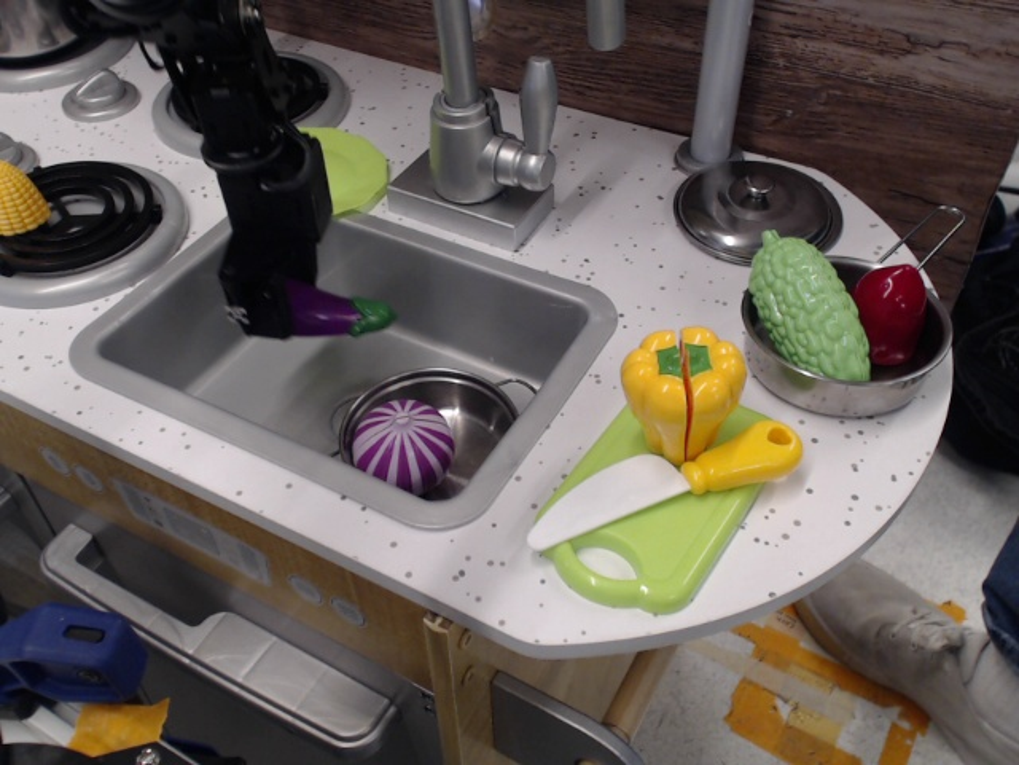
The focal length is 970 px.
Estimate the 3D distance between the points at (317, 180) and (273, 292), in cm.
6.1
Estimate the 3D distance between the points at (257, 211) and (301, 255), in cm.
6.9
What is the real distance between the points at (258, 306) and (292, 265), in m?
0.061
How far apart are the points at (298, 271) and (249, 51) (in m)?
0.136
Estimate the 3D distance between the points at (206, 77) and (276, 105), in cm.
3.3
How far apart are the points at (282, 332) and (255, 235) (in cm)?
5.5
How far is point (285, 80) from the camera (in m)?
0.476
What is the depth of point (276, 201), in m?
0.477
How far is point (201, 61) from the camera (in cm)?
45.6
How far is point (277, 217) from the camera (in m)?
0.484
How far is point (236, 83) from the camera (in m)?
0.442
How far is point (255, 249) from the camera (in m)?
0.485
